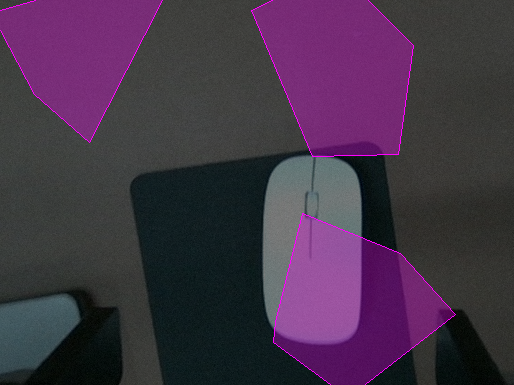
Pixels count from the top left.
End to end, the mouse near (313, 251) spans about 113 millimetres.
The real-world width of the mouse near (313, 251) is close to 56 millimetres.
